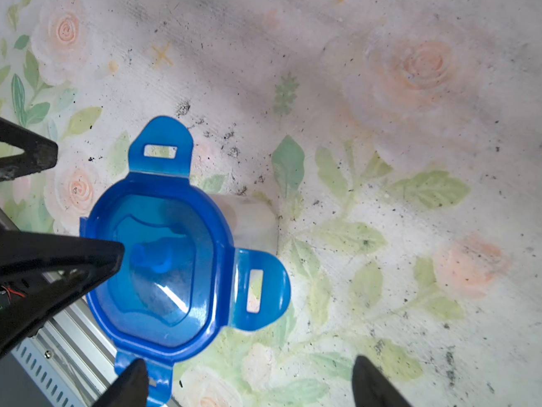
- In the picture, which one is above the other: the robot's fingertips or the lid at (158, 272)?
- In the picture, the lid at (158, 272) is above the robot's fingertips.
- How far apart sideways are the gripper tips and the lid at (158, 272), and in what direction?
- 4.7 cm left, roughly.
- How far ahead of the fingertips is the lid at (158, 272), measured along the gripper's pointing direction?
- Around 5.2 cm to go.
